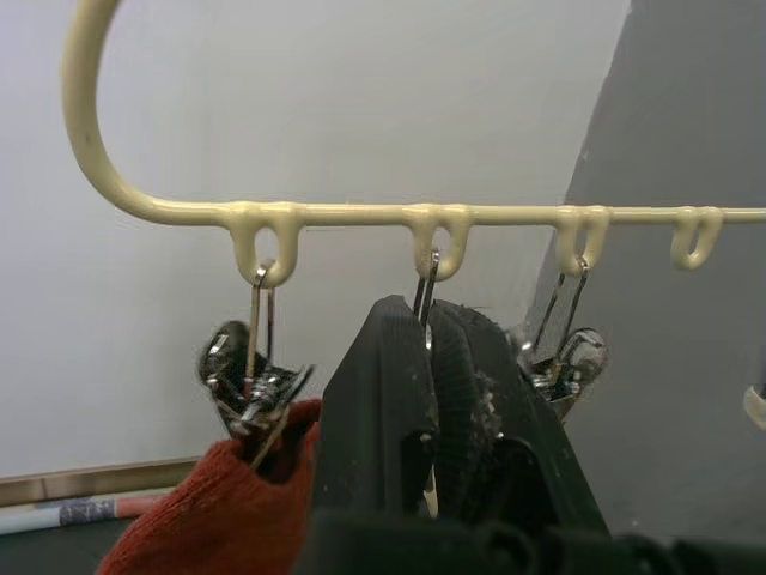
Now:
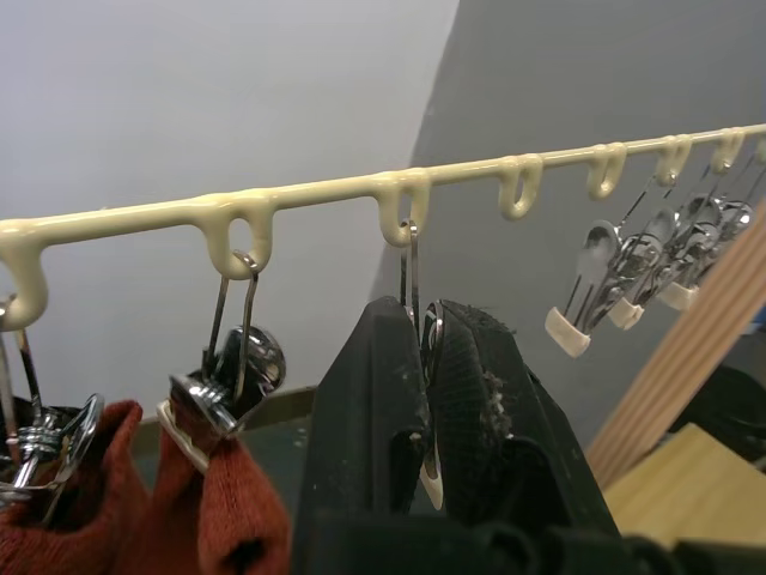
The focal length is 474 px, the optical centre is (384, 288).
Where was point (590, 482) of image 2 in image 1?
on the gripper
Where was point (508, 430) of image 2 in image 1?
on the gripper
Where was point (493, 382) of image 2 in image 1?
on the gripper
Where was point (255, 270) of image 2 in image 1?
moved
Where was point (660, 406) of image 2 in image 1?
out of view
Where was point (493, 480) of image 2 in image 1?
on the gripper
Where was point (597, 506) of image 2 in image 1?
on the gripper
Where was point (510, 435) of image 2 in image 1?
on the gripper
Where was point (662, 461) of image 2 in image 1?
out of view
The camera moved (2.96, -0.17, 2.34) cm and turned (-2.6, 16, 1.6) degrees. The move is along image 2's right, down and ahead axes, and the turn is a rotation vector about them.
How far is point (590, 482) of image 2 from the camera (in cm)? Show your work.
Match in image 1: it moves with the camera, so can't triangulate
Depth: about 6.2 cm
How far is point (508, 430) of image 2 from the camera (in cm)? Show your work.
Match in image 1: it moves with the camera, so can't triangulate
Depth: about 6.4 cm
